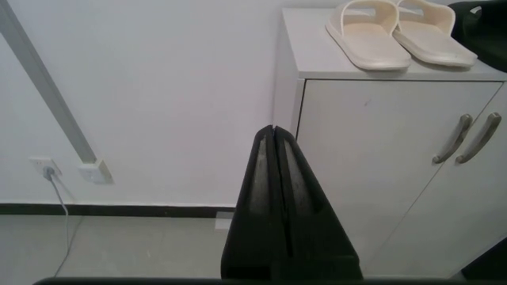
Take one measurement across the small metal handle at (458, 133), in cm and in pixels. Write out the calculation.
Physical size ≈ 7.3 cm
Opposite edges: (438, 163), (470, 116)
Size in pixels = √((470 - 438)² + (163 - 116)²) = 57 px
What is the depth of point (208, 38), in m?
0.48
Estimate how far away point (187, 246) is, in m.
0.79
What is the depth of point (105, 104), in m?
0.57
